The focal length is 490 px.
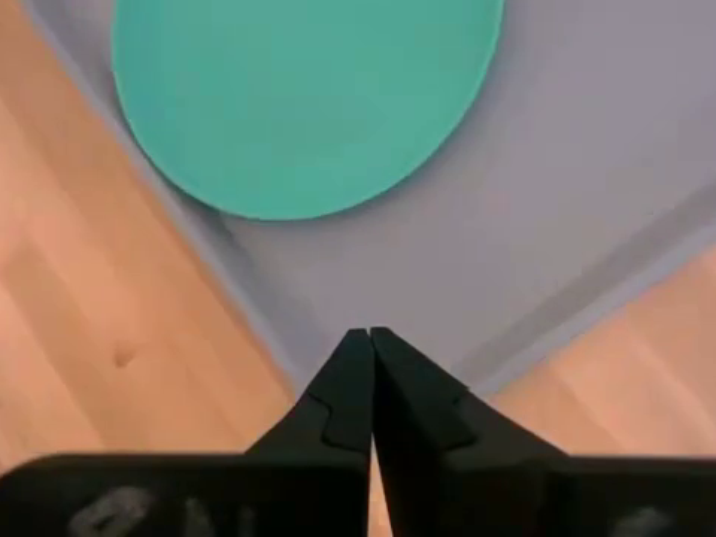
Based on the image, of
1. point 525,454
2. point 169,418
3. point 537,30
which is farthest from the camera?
point 169,418

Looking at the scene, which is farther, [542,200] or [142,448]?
[142,448]

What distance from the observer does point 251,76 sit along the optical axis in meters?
0.313

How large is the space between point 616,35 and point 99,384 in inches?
15.63

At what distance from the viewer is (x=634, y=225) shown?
271mm

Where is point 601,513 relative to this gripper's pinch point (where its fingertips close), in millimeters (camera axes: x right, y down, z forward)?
(17, 0, -73)

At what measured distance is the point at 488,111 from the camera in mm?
284

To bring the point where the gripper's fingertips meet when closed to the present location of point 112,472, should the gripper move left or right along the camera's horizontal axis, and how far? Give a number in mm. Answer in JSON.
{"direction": "left", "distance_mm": 18}

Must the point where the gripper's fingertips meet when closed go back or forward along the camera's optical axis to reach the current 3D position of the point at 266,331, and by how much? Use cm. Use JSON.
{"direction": "forward", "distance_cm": 18.6}

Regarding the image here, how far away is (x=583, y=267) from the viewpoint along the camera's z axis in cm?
27.6

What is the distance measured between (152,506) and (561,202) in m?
0.280

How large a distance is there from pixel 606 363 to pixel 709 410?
0.173 feet

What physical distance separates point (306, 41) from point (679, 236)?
24.1 centimetres

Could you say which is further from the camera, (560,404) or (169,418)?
(169,418)

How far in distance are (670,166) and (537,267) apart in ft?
0.275

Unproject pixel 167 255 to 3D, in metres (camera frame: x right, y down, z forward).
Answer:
(-0.133, -0.009, 0.328)

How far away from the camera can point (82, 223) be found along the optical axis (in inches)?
13.39

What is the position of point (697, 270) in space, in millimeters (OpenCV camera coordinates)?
(177, 1, 267)

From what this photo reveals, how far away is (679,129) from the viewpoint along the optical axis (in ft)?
0.870

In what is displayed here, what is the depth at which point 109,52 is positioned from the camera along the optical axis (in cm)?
33.1

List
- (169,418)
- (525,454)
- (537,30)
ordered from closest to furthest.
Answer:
(525,454) → (537,30) → (169,418)

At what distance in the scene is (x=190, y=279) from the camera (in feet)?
1.067

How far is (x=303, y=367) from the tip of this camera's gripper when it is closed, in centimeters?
19.5

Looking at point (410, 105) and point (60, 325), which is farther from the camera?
point (60, 325)

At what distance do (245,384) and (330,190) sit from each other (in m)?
0.140

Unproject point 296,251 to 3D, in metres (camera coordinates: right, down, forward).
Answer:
(-0.040, -0.011, 0.309)

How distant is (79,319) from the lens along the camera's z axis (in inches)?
13.50
